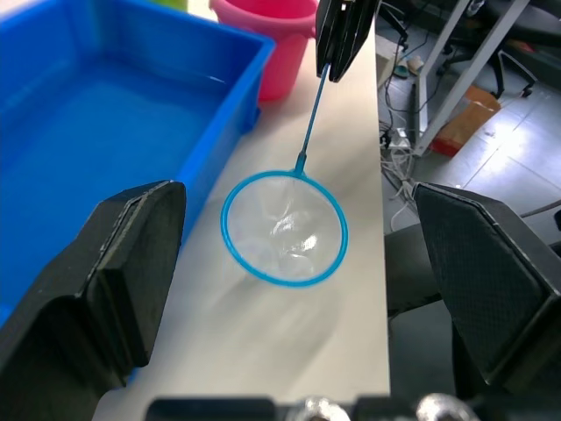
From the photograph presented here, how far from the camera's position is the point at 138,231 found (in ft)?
0.210

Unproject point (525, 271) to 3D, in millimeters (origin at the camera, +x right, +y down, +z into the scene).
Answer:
(43, 10, 58)

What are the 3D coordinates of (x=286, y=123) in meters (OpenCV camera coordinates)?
(0.008, -0.089, 0.348)

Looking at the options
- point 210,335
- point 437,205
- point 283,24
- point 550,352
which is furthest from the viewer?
point 283,24

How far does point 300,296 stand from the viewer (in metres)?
0.237

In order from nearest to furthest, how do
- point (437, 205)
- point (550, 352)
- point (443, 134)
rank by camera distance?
point (550, 352), point (437, 205), point (443, 134)

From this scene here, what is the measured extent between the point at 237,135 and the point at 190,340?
6.97 inches

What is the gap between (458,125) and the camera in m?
1.040

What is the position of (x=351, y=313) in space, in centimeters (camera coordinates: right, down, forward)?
(5.0, 7.0, 23.6)

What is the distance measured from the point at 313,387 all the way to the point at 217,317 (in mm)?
71

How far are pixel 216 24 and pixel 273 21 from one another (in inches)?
1.95

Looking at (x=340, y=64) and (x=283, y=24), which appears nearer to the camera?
(x=340, y=64)

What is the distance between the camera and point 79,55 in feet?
1.005

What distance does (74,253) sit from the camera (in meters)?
0.058

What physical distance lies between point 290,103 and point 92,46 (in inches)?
7.71

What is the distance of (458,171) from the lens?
1.120m

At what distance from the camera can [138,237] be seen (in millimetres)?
63

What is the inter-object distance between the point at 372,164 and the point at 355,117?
0.235 ft

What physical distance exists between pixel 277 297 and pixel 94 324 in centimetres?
18.4

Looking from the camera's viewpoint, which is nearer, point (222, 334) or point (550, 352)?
point (550, 352)

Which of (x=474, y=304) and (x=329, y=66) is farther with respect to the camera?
(x=329, y=66)

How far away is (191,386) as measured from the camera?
190 mm

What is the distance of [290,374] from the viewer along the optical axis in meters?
0.204
